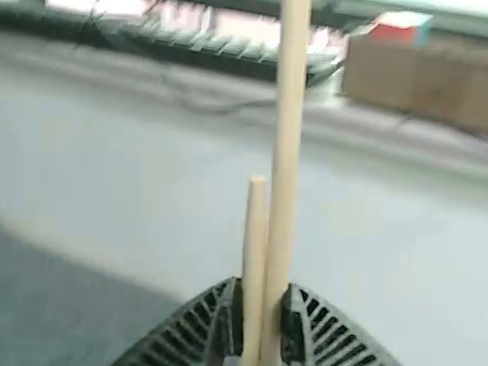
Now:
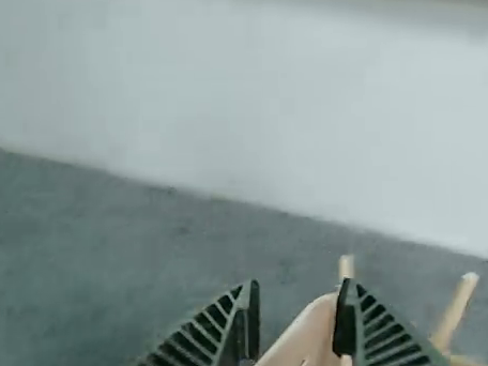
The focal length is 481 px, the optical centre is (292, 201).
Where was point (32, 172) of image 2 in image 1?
[117, 283]
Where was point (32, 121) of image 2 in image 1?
[127, 239]
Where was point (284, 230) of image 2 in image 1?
out of view
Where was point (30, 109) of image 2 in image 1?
[128, 229]
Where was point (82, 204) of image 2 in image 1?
[157, 319]
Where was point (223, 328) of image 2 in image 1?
on the gripper
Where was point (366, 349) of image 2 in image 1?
on the gripper
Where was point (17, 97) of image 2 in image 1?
[119, 218]
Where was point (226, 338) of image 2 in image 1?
on the gripper
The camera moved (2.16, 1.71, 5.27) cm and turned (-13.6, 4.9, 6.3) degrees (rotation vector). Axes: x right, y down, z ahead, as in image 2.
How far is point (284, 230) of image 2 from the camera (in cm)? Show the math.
Match in image 1: out of view, so can't triangulate
Depth by eye ≈ 47.0 cm
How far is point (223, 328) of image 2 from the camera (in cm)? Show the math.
Match in image 1: it moves with the camera, so can't triangulate
Depth by eye ≈ 10.9 cm
